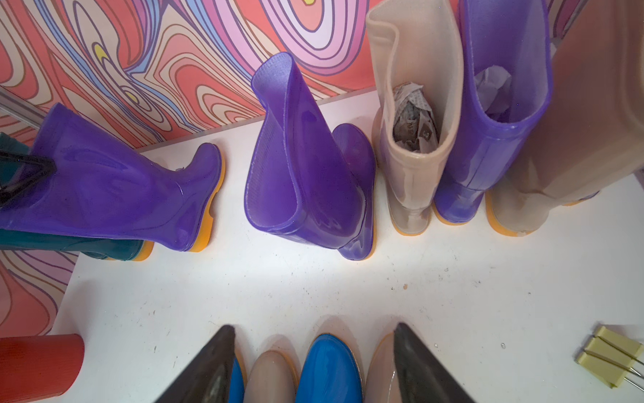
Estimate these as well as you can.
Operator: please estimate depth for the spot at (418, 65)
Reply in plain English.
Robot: Seen from the camera, the spot at (418, 65) lies at a depth of 9.8 inches.
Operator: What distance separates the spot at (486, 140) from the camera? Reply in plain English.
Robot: In camera coordinates, the spot at (486, 140) has a depth of 6.3 inches.
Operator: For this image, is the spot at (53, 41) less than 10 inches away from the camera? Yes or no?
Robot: No
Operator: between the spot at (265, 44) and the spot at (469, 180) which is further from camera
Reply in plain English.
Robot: Of the pair the spot at (265, 44) and the spot at (469, 180), the one farther out is the spot at (265, 44).
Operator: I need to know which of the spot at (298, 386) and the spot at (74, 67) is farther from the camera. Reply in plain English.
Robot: Of the spot at (298, 386) and the spot at (74, 67), the more distant from the viewpoint is the spot at (74, 67).
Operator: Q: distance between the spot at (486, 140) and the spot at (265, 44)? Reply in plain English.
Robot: The spot at (486, 140) and the spot at (265, 44) are 18.5 inches apart.
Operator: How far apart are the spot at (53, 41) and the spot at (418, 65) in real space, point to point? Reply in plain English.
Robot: A straight line from the spot at (53, 41) to the spot at (418, 65) would be 27.3 inches long.
